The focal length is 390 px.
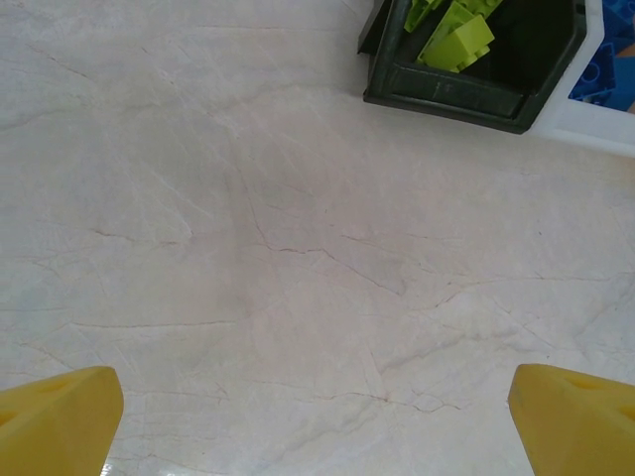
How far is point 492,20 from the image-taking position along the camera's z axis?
1.013 ft

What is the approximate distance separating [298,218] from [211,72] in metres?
0.114

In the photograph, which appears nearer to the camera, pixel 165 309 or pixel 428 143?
pixel 165 309

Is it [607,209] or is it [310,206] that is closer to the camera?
[310,206]

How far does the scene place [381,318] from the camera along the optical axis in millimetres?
254

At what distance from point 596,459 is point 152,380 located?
0.211m

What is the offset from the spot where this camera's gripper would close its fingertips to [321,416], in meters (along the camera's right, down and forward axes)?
(0.005, 0.072, 0.142)

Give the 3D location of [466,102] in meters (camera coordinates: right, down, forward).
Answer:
(0.103, -0.091, 0.257)

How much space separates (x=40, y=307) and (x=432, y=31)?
321mm

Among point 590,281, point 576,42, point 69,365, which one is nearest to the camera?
point 69,365

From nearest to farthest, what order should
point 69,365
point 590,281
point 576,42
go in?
point 69,365, point 576,42, point 590,281

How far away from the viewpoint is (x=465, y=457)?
0.249m

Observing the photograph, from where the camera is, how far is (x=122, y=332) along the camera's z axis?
22.0 cm

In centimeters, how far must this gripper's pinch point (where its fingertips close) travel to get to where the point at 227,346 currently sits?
15.0

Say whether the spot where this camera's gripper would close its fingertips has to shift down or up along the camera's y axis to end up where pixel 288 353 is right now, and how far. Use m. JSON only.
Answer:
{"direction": "down", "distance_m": 0.035}

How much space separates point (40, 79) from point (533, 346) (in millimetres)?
369

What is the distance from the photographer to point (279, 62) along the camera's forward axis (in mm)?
272

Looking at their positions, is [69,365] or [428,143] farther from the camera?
[428,143]

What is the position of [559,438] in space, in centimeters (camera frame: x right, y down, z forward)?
(4.9, 4.0, 7.7)

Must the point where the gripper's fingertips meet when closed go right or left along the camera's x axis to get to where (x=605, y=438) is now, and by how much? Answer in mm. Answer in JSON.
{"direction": "right", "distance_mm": 49}

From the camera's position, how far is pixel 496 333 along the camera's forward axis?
10.59 inches

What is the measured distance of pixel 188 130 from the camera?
250mm

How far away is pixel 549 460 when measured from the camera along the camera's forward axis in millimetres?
80

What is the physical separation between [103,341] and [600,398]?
227 millimetres

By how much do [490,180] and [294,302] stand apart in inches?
6.84

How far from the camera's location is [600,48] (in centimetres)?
28.9

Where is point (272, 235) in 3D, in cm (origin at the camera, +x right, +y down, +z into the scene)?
(-2.5, -0.2, 24.9)
